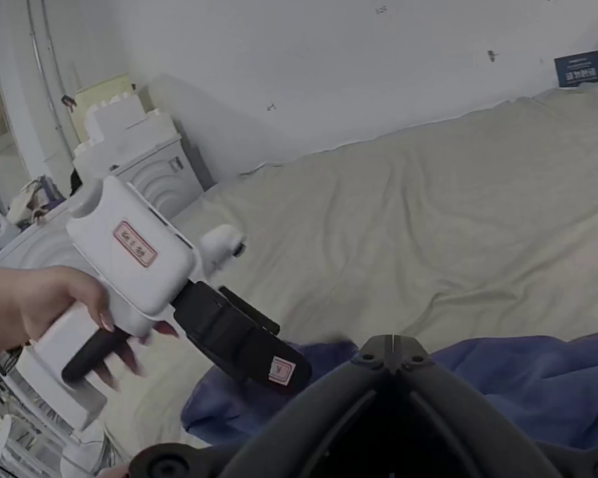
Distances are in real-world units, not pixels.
Question: The spot at (x=234, y=339) to the spot at (x=194, y=143), how far?
Answer: approximately 184.0 centimeters

Question: Checking: how far is the spot at (x=425, y=392) from the spot at (x=309, y=53)?
Answer: approximately 137.3 centimeters

Question: At what distance from the camera does the spot at (x=352, y=389) appear?
Answer: approximately 7.9 centimeters

Question: At what distance from the camera does the spot at (x=281, y=140) appear?
Answer: approximately 151.0 centimeters

Question: Measured from the camera, is the spot at (x=309, y=53) farther than the spot at (x=194, y=143)? Reply YES or NO.
Answer: NO

Question: camera distance: the spot at (x=234, y=339) less than the spot at (x=425, y=392)? Reply YES or NO.
Answer: NO

Question: I want to know how far the spot at (x=461, y=80) is from the camera.
Answer: approximately 94.9 centimeters

